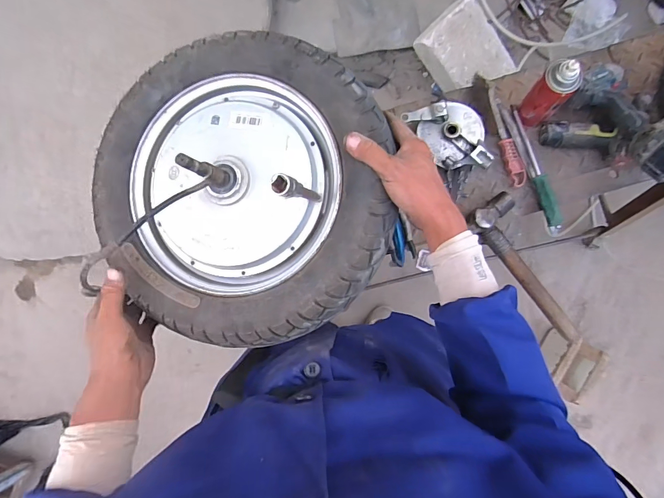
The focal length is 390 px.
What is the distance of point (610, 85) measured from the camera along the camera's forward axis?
672 millimetres

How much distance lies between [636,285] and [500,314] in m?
1.531

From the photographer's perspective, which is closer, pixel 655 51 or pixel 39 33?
pixel 655 51

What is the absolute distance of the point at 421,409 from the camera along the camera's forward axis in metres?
0.310

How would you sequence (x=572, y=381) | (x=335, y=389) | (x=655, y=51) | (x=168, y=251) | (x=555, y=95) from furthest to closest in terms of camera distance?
(x=572, y=381)
(x=655, y=51)
(x=555, y=95)
(x=168, y=251)
(x=335, y=389)

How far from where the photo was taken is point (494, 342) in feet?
1.151

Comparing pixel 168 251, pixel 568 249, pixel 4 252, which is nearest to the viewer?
pixel 168 251

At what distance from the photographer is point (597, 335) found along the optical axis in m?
1.460

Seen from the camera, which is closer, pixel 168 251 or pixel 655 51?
pixel 168 251

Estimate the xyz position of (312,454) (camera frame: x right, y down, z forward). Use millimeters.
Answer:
(-12, 143, 273)

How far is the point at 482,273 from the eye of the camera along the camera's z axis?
1.282 ft

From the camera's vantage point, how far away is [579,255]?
57.01 inches

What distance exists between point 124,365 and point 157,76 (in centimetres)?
35.3

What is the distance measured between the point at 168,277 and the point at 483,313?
14.56 inches

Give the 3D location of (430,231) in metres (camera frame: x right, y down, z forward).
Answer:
(0.109, -0.019, 0.416)

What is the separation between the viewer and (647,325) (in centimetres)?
140.7

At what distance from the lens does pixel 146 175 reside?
0.526 m

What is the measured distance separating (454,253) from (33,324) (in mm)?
1791

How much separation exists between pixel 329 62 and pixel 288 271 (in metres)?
0.253

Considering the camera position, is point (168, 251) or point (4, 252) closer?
point (168, 251)

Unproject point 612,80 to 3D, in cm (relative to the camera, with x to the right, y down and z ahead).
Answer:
(52.1, -31.3, 67.2)

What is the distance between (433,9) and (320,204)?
1.289 meters

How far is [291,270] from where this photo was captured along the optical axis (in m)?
0.464
